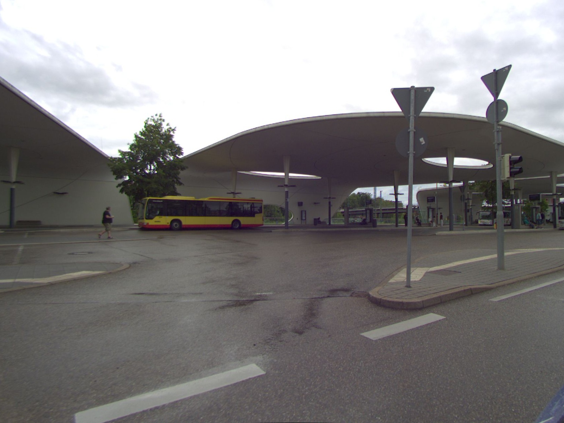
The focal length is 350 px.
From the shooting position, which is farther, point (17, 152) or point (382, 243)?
point (17, 152)

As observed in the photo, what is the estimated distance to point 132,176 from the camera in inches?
1241

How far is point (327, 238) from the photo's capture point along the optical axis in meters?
19.7

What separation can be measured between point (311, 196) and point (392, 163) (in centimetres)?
2409

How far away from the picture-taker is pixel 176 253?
12.7 m

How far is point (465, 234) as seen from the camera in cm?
2128

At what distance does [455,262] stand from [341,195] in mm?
54510

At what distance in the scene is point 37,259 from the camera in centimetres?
1122

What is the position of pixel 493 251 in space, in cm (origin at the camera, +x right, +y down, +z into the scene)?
(699, 128, 1127)

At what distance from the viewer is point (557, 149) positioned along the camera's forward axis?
31092 millimetres

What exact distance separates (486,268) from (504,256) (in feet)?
7.85

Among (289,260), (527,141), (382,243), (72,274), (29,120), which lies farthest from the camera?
(527,141)

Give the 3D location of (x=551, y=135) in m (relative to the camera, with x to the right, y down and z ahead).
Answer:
(22.28, -6.07, 27.95)

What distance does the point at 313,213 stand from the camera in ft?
197

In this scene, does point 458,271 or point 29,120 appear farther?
point 29,120

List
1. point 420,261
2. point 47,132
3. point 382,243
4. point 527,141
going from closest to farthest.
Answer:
point 420,261 → point 382,243 → point 47,132 → point 527,141

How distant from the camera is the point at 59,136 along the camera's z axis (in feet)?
89.3

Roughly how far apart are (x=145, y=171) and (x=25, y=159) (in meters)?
12.2

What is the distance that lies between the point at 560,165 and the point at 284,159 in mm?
31836

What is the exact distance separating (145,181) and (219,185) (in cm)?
1807

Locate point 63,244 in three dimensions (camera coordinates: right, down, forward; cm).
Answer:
(-1016, 146, 1676)

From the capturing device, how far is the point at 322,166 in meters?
39.2

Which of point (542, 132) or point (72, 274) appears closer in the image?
point (72, 274)
